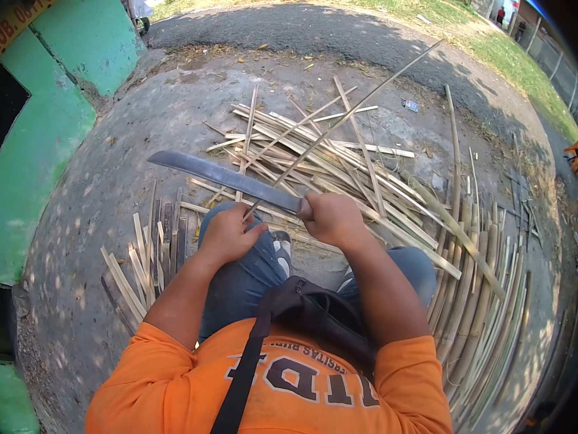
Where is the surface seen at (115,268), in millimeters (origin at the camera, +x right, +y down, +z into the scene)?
(-711, 211, 692)

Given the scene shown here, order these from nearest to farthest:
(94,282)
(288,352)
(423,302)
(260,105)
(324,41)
(288,352), (423,302), (94,282), (260,105), (324,41)

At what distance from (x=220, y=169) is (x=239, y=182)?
40mm

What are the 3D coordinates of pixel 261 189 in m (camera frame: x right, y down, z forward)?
(-0.047, -0.047, 0.379)

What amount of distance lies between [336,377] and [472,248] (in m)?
0.844

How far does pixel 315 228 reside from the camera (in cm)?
39.3

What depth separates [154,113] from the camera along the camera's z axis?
3.562 ft

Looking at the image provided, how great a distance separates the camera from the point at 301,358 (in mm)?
286

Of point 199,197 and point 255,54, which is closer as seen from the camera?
point 199,197

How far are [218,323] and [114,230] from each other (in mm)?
769

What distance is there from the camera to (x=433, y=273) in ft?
1.285

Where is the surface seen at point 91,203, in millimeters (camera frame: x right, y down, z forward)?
(-1051, -78, 841)

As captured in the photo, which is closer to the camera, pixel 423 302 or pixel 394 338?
pixel 394 338

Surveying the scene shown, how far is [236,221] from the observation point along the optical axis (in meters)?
0.375

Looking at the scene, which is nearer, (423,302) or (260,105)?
(423,302)

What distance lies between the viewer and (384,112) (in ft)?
3.491

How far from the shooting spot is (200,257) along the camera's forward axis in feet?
1.113

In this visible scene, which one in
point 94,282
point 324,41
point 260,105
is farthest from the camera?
point 324,41

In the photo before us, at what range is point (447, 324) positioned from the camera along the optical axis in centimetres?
66.5

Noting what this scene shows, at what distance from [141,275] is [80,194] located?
716 millimetres

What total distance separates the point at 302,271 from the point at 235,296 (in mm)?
424

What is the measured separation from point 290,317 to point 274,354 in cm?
6.5

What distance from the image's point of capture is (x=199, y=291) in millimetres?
326
